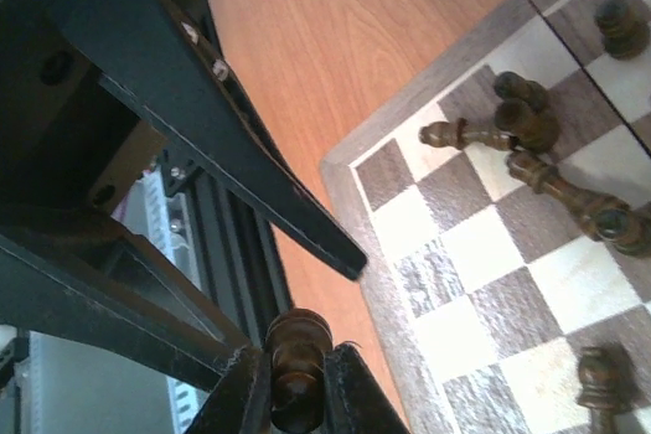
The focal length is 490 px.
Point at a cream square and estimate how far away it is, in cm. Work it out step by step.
Position in the image: (583, 285)
Edge pixels: (562, 245), (603, 319)
Size in pixels = sqrt((603 - 562)^2 + (319 - 245)^2) = 85 px
Actual size: about 3.1 cm
Distance from the camera = focal length * actual size / size in pixels = 490 * 3.1 / 85 = 17.9 cm
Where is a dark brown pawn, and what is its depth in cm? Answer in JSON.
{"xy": [625, 32], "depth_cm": 17.6}
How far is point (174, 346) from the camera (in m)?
0.098
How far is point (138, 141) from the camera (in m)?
0.142
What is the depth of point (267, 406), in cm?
7.5
